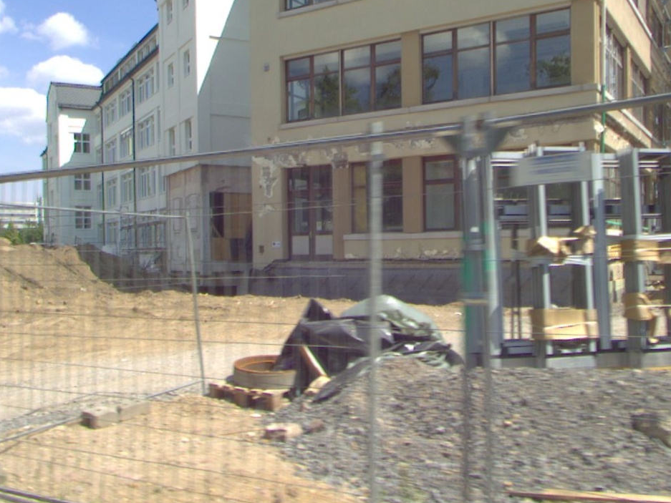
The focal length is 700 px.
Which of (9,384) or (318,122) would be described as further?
(318,122)

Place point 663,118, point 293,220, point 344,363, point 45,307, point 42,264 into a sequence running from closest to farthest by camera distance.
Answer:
point 344,363, point 45,307, point 42,264, point 293,220, point 663,118

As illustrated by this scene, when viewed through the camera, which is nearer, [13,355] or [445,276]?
[13,355]

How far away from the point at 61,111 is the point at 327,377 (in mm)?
78700

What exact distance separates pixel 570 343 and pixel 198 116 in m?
34.0

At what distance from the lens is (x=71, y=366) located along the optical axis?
997 centimetres

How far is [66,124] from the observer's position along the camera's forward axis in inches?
3061

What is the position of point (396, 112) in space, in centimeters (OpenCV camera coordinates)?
(214, -470, 2490)

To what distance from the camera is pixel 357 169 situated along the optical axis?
26.2 metres

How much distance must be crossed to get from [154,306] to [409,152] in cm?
1080

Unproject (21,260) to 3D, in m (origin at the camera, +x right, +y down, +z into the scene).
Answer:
(-11.97, 0.31, 26.70)

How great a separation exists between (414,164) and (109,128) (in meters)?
56.0

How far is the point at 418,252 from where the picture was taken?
24.6 m

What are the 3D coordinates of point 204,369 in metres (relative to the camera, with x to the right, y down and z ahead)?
(-1.82, 1.58, 9.69)

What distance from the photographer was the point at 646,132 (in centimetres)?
2937

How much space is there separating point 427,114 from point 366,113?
2.48m

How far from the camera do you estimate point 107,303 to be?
19.5 metres

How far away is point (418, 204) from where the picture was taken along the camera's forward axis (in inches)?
970

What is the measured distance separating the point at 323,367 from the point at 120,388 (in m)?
2.92

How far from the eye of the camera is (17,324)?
14.5m

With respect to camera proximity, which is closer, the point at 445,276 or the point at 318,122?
the point at 445,276

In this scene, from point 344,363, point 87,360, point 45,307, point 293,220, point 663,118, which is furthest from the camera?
point 663,118

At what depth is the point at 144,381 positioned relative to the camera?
8779mm
